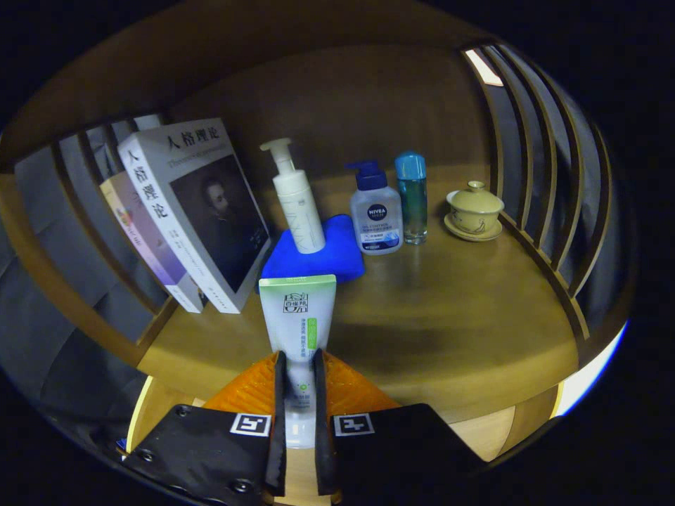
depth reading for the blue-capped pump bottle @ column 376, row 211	268 millimeters
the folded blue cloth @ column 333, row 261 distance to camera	282 millimeters
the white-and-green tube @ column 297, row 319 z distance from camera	128 millimeters
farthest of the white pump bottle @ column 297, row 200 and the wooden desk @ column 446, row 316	the white pump bottle
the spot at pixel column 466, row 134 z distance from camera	283 millimeters
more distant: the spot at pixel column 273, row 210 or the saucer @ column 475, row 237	the spot at pixel column 273, row 210
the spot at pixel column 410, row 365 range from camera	173 millimeters
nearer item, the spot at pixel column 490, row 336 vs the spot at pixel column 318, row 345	the spot at pixel column 318, row 345
